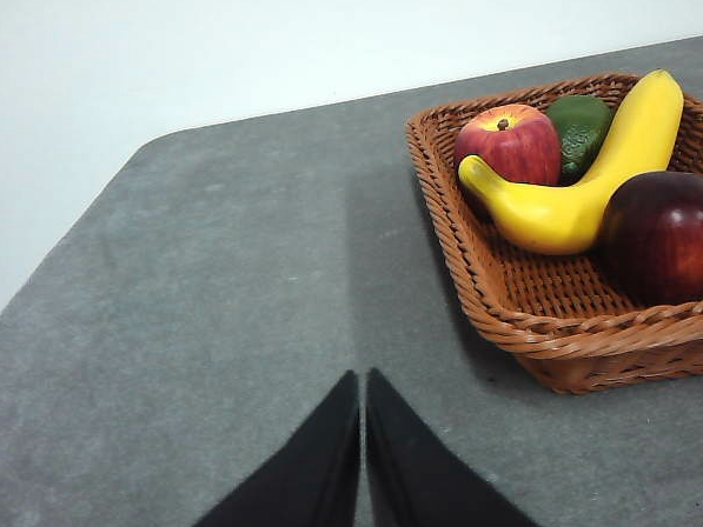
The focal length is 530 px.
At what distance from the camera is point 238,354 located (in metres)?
0.32

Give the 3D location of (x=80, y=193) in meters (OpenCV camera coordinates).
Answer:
(-0.373, -0.097, 0.749)

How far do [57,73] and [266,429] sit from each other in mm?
600

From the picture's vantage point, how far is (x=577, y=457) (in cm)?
22.5

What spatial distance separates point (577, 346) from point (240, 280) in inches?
9.72

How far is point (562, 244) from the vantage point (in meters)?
0.30

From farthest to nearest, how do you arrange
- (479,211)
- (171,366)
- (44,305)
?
(44,305) → (479,211) → (171,366)

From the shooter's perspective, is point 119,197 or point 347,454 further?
point 119,197

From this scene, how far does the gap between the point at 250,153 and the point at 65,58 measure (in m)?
0.27

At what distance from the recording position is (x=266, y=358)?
0.31 metres

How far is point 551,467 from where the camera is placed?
0.22 m

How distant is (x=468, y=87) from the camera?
66.6cm

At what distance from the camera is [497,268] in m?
0.32

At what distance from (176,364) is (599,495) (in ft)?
0.76

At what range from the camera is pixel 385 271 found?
36.2 centimetres

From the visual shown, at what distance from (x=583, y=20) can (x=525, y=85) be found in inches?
5.04

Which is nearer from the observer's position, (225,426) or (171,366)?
(225,426)

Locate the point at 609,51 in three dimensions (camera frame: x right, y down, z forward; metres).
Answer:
(0.337, -0.278, 0.692)

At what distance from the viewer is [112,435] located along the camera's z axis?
28.2 centimetres

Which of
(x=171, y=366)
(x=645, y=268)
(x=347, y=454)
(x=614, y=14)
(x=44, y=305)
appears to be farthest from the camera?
(x=614, y=14)

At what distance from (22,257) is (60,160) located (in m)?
0.17

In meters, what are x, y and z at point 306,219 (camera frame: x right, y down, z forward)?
(-0.037, -0.037, 0.444)

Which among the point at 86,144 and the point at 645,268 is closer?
the point at 645,268
